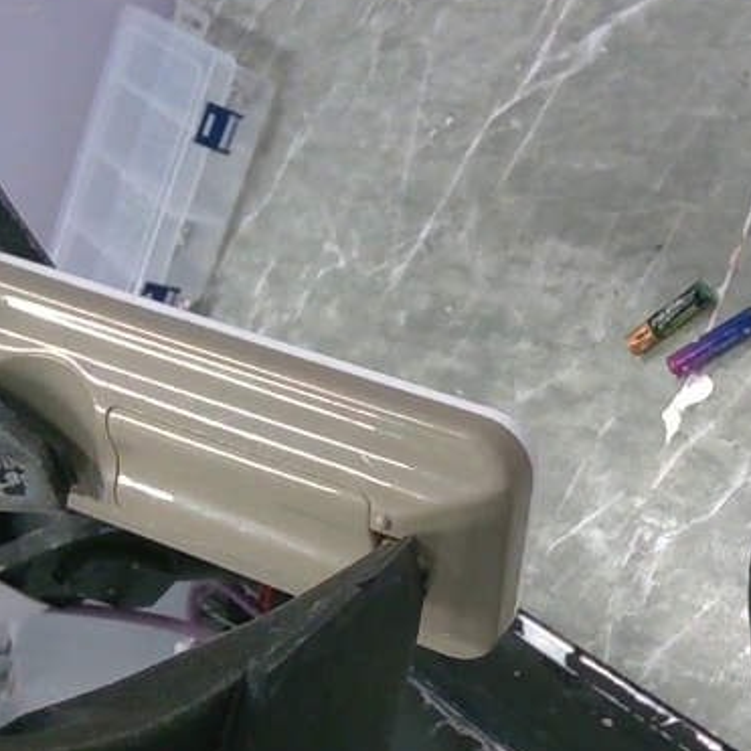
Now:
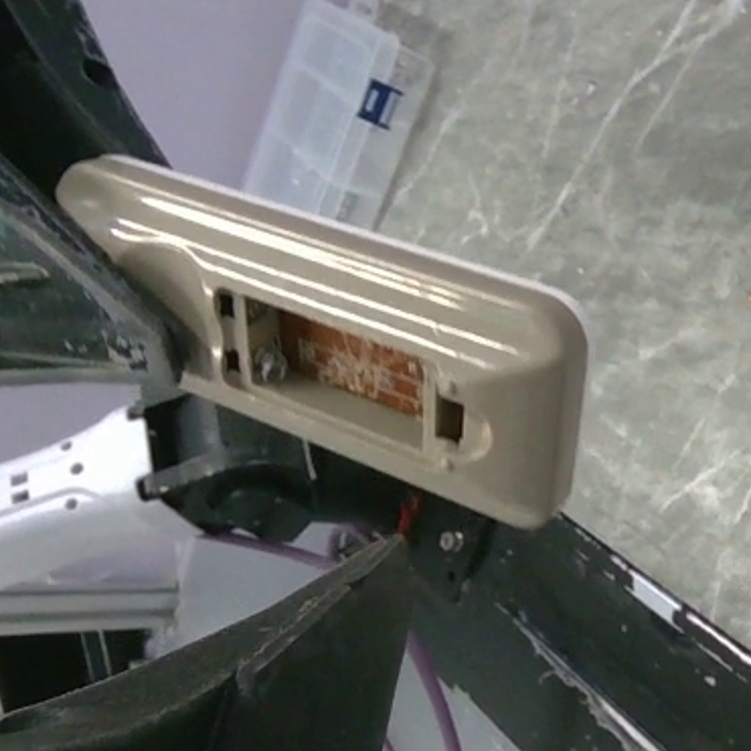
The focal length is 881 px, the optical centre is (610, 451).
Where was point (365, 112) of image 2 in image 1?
[202, 137]
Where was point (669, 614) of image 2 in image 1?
[561, 657]
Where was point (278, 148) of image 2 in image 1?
[101, 169]
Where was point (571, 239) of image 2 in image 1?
[437, 276]
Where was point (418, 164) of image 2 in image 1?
[263, 191]
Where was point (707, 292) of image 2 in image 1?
[582, 334]
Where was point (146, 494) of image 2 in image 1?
out of view
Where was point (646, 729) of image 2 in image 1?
out of view
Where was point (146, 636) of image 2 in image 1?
out of view
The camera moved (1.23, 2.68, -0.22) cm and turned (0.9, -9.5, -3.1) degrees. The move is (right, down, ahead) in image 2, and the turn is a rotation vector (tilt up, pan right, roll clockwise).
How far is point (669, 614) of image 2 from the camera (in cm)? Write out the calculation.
In image 1: (561, 657)
Lens distortion: small
With the camera's turn undone = (561, 657) rotated by (-0.9, 9.5, 3.1) degrees = (696, 673)
Parallax in y = 673 − 614 = 59 px
Pixels from centre = 673 − 451 = 222 px
Depth = (focal length × move down − pixels from centre × move ahead) / parallax = (881 × 2.68 − 222 × (-0.22)) / 59 = (2361.08 − (-48.84)) / 59 = 2409.92 / 59 = 40.8 cm
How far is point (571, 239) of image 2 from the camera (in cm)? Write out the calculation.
In image 1: (437, 276)
Lens distortion: small
With the camera's turn undone = (437, 276) rotated by (-0.9, 9.5, 3.1) degrees = (595, 288)
Parallax in y = 288 − 239 = 49 px
Pixels from centre = 288 − 451 = -163 px
Depth = (focal length × move down − pixels from centre × move ahead) / parallax = (881 × 2.68 − (-163) × (-0.22)) / 49 = (2361.08 − 35.86) / 49 = 2325.22 / 49 = 47.5 cm
